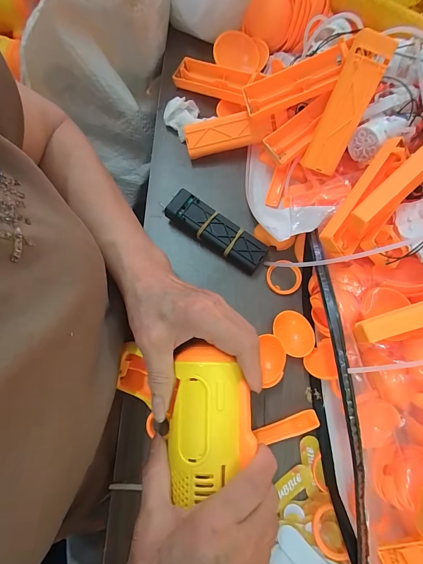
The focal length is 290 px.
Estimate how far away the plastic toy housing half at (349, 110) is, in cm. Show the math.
Edge pixels: (379, 32), (314, 170)
Physical size ≈ 13.8 cm
Apparent size = √((379 - 314)² + (170 - 32)²) = 153 px
Distance = focal length · physical size / apparent size = 290 · 13.8 / 153 = 26.2 cm
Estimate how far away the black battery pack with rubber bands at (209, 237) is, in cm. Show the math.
Edge pixels: (170, 201), (261, 264)
Physical size ≈ 11.4 cm
Apparent size = √((261 - 170)² + (264 - 201)²) = 111 px
Distance = focal length · physical size / apparent size = 290 · 11.4 / 111 = 29.8 cm
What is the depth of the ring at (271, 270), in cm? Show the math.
Edge pixels: (265, 278), (301, 278)
Physical size ≈ 3.7 cm
Apparent size = 301 - 265 = 36 px
Distance = focal length · physical size / apparent size = 290 · 3.7 / 36 = 29.8 cm
